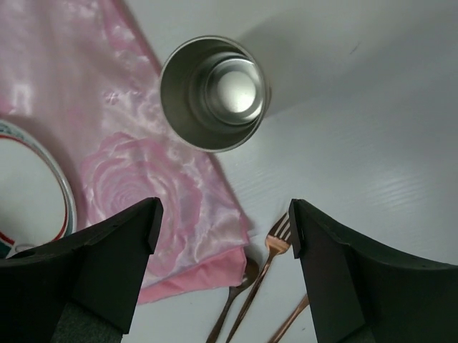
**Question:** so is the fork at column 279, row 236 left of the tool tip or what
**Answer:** no

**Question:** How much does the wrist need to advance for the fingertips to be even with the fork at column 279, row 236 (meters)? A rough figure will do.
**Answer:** 0.06 meters

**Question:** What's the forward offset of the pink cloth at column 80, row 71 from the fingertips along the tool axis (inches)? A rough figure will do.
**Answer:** 7 inches

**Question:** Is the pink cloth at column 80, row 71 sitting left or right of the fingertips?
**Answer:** left

